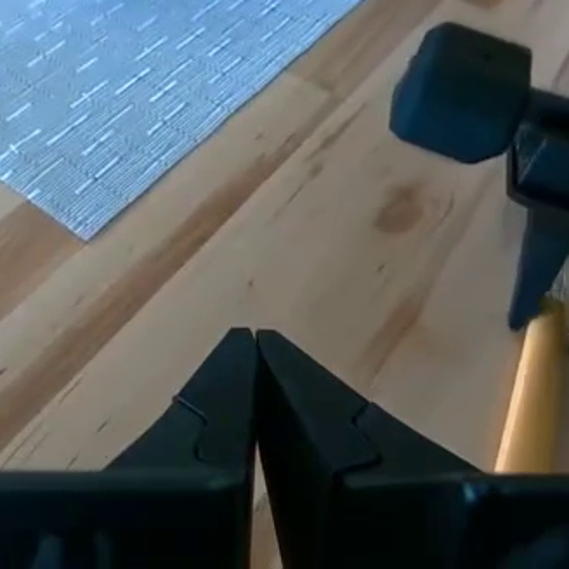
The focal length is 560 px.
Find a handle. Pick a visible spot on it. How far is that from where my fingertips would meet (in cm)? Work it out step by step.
Where the fingertips would meet: at (261, 362), depth ≈ 11.0 cm
Handle: at (531, 385), depth ≈ 23.0 cm
Forward = object depth - fingertip depth = 23.0 - 11.0 = 12.0 cm
Right of the fingertips ≈ 12.3 cm
Down from the fingertips ≈ 3.1 cm
Distance = √(forward² + right² + down²) = √(12.0² + 12.3² + 3.1²) = 17.5 cm
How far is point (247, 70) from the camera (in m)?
0.347
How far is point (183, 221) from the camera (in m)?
0.280
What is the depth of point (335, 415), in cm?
7.1
